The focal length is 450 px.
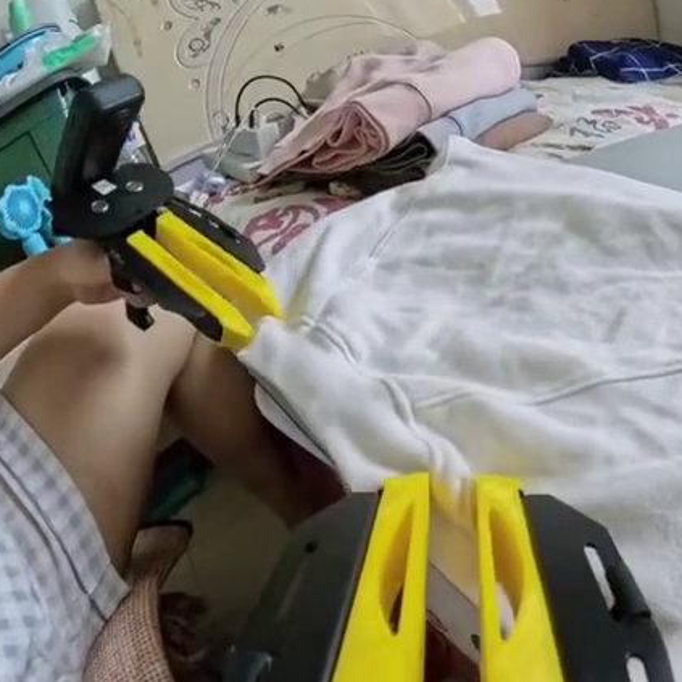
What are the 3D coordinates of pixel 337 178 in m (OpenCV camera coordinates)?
(-0.013, -0.251, 0.707)

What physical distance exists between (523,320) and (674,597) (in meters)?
0.184

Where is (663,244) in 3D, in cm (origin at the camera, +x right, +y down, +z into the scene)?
(21.8, -8.4, 27.2)

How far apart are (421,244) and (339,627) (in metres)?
0.345

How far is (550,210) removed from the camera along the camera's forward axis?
0.344 meters

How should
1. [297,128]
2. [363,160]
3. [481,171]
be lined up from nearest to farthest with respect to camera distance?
[481,171] < [363,160] < [297,128]

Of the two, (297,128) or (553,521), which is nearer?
(553,521)

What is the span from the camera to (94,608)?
387 mm

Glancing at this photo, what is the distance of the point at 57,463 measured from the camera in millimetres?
392

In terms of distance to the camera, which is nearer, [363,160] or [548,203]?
[548,203]

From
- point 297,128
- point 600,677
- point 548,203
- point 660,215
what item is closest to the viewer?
point 600,677

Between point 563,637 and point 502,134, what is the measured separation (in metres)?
0.786

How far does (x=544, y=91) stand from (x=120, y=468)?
1267mm

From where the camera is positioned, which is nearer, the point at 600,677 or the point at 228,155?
the point at 600,677

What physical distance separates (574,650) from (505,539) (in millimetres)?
32

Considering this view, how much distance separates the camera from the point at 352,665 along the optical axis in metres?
0.060

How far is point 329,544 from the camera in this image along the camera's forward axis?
8.9cm

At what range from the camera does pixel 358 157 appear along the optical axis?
649 millimetres

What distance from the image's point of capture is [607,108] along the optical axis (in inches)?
33.29

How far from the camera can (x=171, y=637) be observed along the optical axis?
1.356 ft

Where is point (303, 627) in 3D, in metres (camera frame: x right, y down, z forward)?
(-0.009, 0.048, 0.069)

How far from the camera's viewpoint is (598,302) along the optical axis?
0.254 m

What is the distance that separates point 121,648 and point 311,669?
1.490 feet
